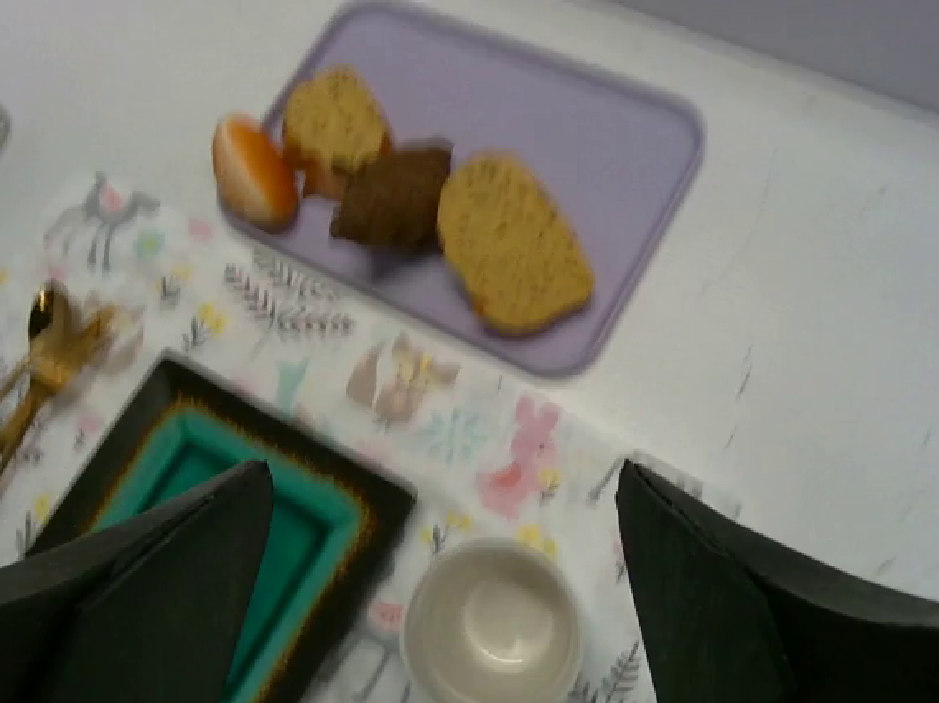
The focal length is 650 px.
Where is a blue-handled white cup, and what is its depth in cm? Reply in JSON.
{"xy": [491, 629], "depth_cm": 32.3}
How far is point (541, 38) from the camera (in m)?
0.488
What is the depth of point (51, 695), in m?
0.071
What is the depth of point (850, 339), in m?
0.396
